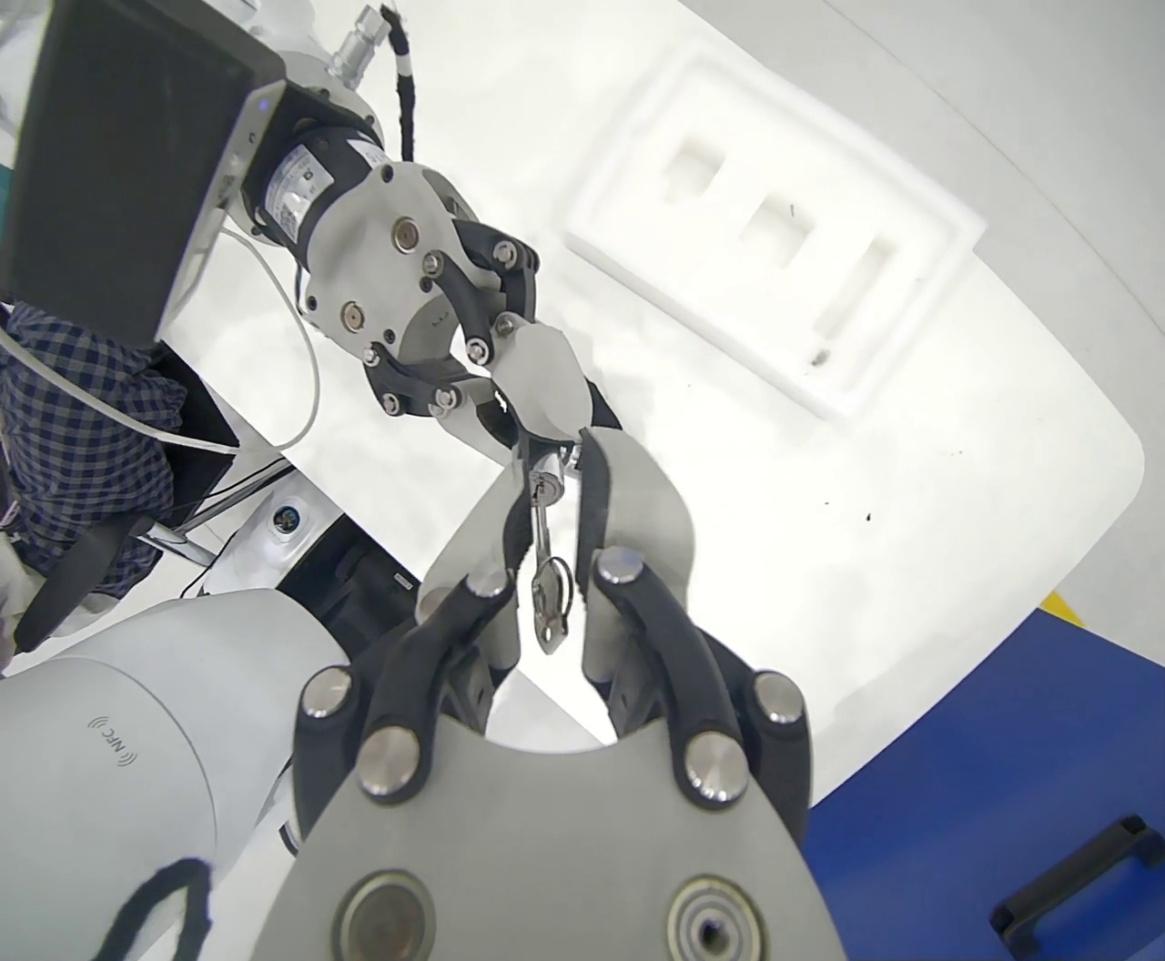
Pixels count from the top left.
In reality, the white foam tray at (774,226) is 21.6 cm wide.
